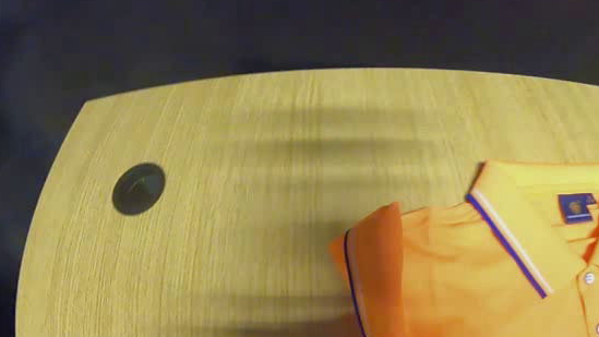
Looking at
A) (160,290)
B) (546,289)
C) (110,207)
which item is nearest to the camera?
(546,289)

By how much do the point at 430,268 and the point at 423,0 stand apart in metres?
0.252

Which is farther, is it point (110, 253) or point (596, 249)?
point (110, 253)

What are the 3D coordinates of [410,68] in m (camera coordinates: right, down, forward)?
(0.109, -0.121, 0.336)

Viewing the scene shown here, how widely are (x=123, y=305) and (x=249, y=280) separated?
0.346 ft

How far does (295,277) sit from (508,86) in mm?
298

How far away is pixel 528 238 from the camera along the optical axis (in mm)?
198

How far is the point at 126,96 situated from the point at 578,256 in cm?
47.4

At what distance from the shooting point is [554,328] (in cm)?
15.9

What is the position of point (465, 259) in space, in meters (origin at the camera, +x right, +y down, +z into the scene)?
(0.106, 0.066, 0.200)

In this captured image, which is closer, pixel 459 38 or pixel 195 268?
pixel 195 268

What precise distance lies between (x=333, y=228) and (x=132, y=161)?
201 mm

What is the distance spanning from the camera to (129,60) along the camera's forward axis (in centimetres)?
32.4

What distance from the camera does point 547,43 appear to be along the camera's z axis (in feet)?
0.929

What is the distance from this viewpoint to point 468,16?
271mm

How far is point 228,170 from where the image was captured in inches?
11.00

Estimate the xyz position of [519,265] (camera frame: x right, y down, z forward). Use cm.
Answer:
(14.5, 7.3, 18.9)

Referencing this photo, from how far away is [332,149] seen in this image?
27.8 cm

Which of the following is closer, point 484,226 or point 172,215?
point 484,226

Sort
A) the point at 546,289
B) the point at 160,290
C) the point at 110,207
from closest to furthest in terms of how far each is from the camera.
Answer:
the point at 546,289 < the point at 160,290 < the point at 110,207

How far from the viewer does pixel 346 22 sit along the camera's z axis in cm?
29.1

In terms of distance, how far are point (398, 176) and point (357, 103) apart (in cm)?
9.6

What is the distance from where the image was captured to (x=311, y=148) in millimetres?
281
